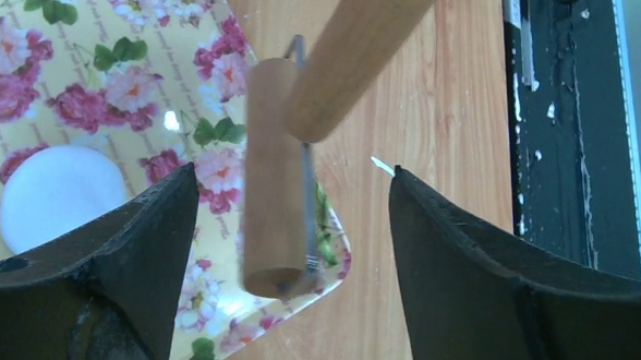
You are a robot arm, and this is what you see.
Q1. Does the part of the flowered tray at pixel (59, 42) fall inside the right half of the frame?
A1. No

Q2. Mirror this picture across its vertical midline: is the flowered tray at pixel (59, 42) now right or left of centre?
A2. Right

